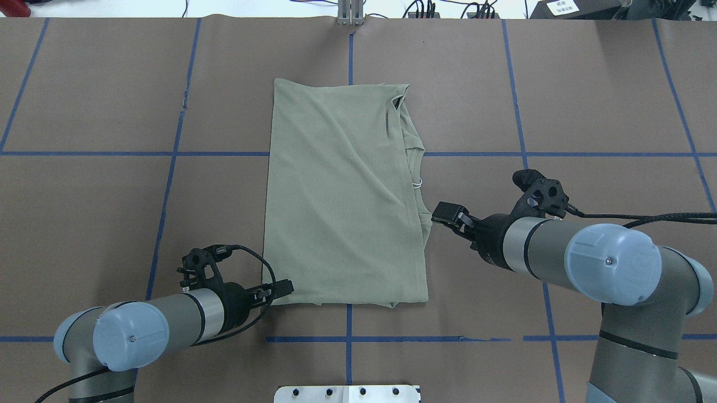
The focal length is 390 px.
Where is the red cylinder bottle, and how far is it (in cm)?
(10, 8), 111.8 cm
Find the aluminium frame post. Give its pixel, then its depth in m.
(350, 12), 0.990 m
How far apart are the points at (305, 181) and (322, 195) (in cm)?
4.9
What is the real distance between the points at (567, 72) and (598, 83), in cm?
8.2
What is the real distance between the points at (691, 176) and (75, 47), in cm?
152.2
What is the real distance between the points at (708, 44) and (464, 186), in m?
0.793
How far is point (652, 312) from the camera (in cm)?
41.7
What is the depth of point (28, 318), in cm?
75.9
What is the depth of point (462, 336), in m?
0.762
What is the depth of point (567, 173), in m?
0.889
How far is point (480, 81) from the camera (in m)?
0.975
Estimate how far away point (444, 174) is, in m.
0.886
